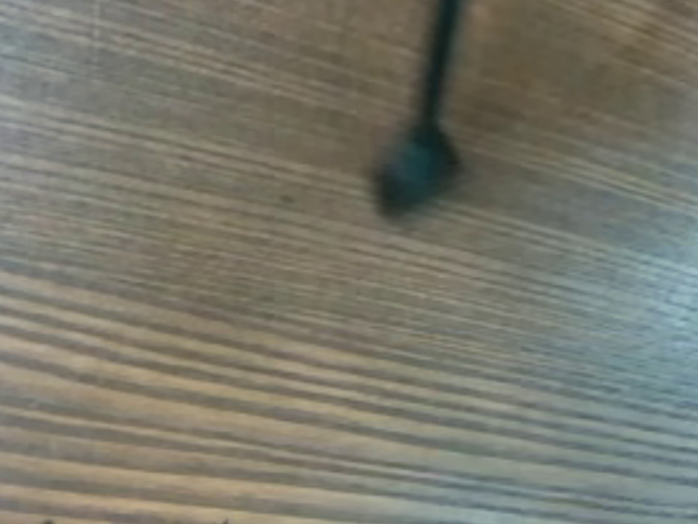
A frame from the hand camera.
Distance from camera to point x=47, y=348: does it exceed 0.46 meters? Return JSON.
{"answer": false}
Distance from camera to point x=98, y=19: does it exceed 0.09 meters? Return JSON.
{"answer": true}
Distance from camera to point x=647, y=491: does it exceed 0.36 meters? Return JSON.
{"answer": false}
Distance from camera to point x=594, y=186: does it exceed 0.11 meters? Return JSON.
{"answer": true}
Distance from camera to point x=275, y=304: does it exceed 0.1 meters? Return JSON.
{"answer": true}
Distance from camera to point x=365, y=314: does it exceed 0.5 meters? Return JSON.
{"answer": false}
